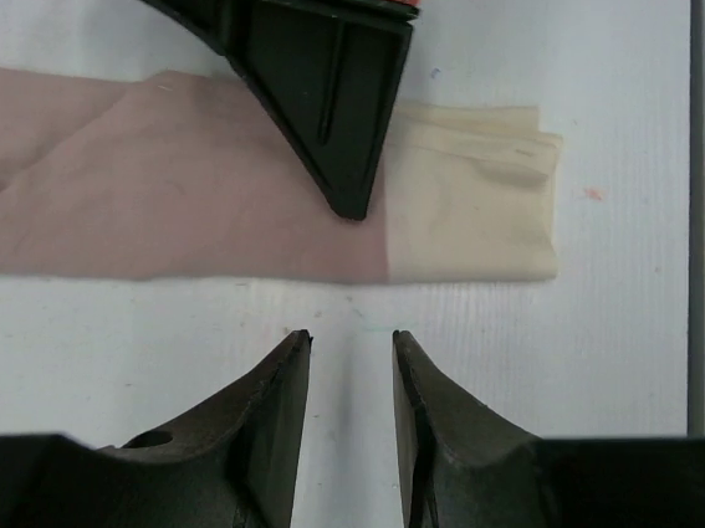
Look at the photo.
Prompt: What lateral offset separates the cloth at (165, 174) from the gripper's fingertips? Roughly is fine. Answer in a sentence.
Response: For the fingers to line up with the cloth, the hand should shift 90 millimeters left.

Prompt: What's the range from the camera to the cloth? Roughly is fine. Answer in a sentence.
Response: Measured from the camera, the cloth is 222 millimeters away.

